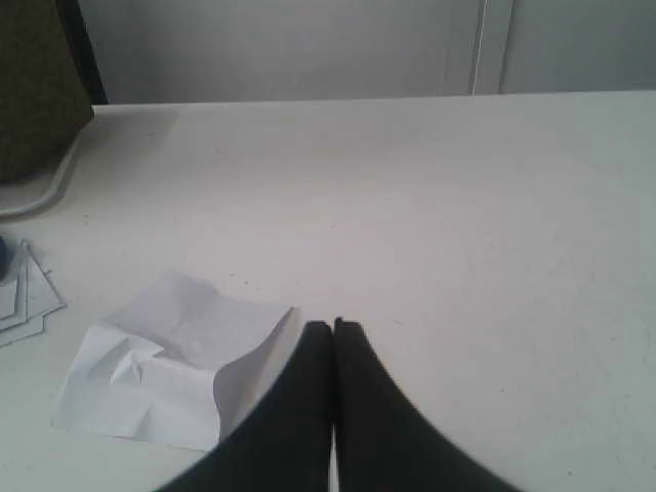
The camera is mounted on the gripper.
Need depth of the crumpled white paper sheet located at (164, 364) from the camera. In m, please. Depth: 0.297 m.
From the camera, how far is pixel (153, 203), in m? 0.496 m or so.
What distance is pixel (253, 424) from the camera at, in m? Around 0.075 m.
